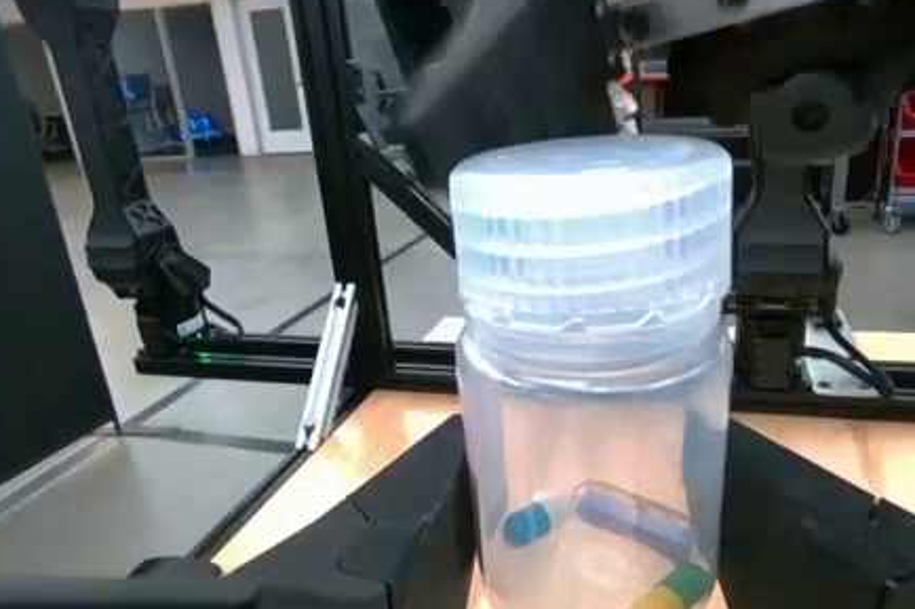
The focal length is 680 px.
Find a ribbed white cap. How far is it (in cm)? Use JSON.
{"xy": [591, 215], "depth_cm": 7.1}
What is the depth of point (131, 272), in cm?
67.0
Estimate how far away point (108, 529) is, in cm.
182.5
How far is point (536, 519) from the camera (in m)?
0.084
